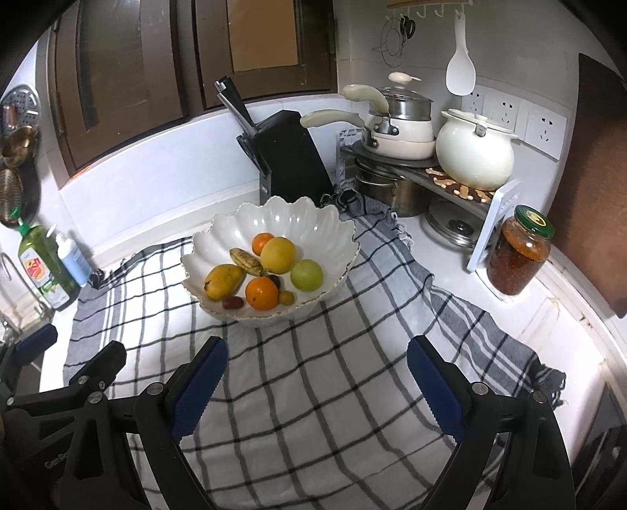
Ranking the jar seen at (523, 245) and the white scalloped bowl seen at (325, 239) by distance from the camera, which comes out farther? white scalloped bowl
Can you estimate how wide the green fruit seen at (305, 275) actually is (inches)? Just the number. 1.9
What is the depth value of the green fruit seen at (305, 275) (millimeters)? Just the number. 346
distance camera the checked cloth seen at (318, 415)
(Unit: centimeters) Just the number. 24.3
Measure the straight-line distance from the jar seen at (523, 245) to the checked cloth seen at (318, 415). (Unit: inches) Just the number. 15.1
